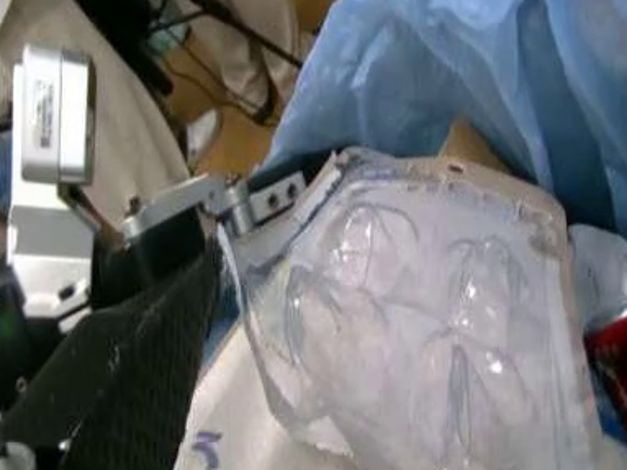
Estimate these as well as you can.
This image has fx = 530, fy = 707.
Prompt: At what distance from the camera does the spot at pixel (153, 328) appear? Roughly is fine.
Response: 9 centimeters

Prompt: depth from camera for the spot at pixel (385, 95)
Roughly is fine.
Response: 26 centimeters

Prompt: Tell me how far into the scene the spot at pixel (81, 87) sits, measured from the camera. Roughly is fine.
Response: 24 centimeters

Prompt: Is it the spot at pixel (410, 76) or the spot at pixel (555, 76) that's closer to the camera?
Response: the spot at pixel (555, 76)

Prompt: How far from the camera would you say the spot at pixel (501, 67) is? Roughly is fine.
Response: 21 centimeters

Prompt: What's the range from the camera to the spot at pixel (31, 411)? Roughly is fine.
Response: 8 centimeters

